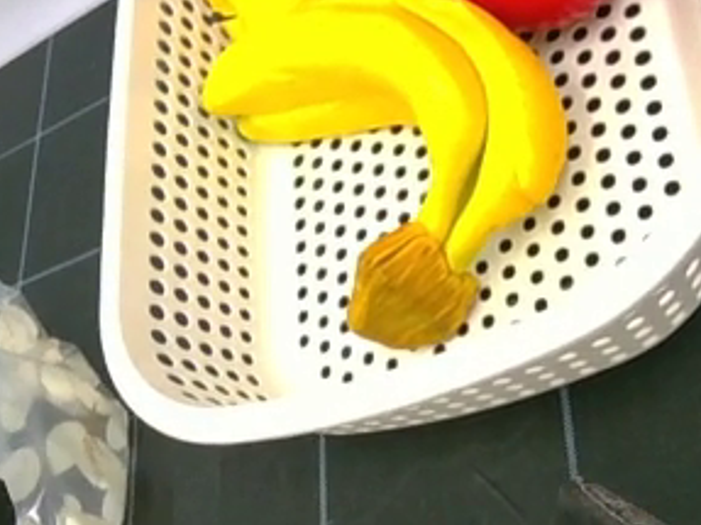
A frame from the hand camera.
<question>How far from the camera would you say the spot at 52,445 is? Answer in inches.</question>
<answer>Around 16.1 in.</answer>
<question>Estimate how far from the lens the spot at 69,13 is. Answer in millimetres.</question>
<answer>About 648 mm from the camera.</answer>
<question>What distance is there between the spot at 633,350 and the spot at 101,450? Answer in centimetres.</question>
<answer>Around 23.4 cm.</answer>
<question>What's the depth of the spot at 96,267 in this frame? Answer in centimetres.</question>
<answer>Somewhere near 52.4 cm.</answer>
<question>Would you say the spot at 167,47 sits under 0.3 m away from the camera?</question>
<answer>No</answer>
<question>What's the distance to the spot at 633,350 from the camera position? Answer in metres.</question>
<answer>Looks like 0.316 m.</answer>
